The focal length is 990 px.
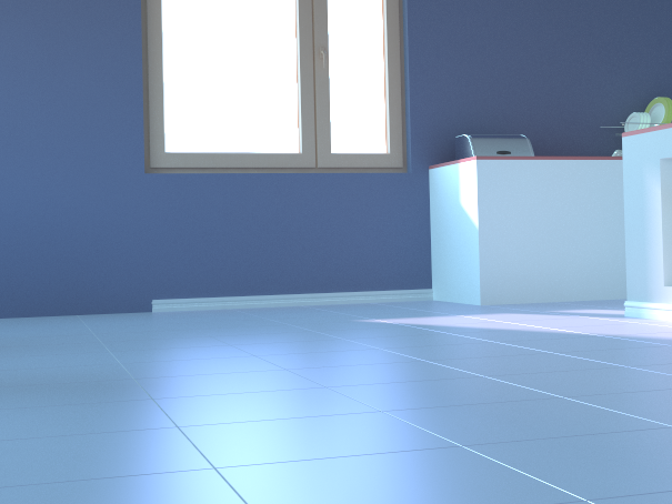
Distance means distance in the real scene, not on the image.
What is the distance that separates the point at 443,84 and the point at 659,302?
7.03ft

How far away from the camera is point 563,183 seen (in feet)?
16.7

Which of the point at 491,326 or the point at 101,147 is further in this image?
the point at 101,147

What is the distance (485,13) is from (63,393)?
13.4 feet

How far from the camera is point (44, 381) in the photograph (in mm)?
2427

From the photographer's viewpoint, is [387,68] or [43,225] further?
[387,68]

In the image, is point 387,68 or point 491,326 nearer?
point 491,326

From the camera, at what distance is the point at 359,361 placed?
2696 mm

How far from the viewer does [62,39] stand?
491 centimetres

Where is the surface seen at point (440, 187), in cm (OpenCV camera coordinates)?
(57, -35, 537)

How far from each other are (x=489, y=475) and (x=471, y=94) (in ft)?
14.6

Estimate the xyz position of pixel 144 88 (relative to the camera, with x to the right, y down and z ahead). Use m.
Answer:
(-1.00, -0.85, 5.10)

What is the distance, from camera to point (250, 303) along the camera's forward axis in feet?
17.0

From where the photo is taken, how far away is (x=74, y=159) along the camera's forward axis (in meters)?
4.93

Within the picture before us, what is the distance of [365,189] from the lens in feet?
17.7

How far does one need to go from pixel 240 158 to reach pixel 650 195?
222 centimetres

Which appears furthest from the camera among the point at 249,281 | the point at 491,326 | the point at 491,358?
the point at 249,281

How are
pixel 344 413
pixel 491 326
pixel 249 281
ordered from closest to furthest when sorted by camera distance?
pixel 344 413 → pixel 491 326 → pixel 249 281

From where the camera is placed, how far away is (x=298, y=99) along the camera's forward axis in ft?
17.6

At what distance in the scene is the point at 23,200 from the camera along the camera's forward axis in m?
4.85

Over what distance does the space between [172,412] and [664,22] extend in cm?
498

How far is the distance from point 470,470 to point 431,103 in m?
4.31

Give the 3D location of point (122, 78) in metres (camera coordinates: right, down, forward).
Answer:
(-1.09, -0.89, 5.00)
